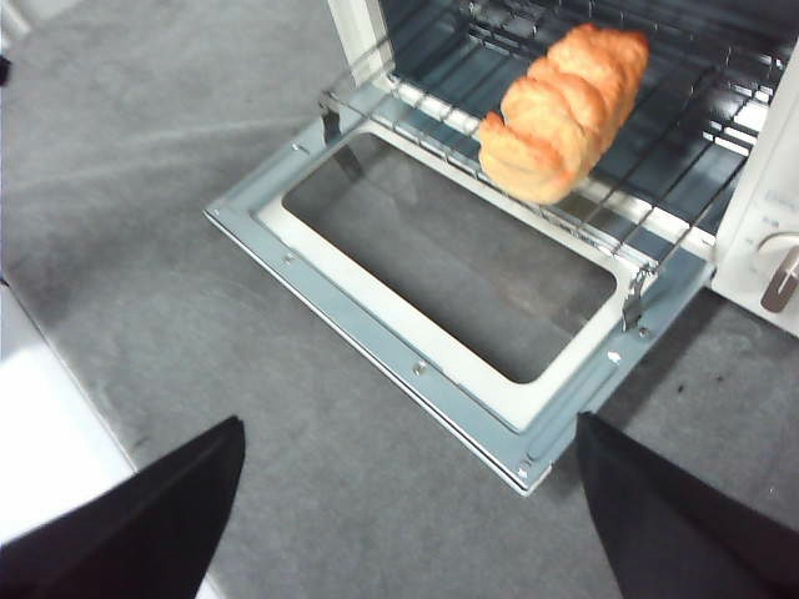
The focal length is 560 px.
> What forward distance along the gripper's axis separates the fingertips from the oven?
23.9 cm
> Based on the wrist camera, what up or down move of the end effector aligns it with the bread at [564, 111]?
5.6 cm up
> Tell me whether the bread at [564, 111] is left or right of the end effector.
right
> Teleop check — nudging the hand 10 cm forward, would it still be short of the bread at [564, 111]? Reply YES or NO.
YES
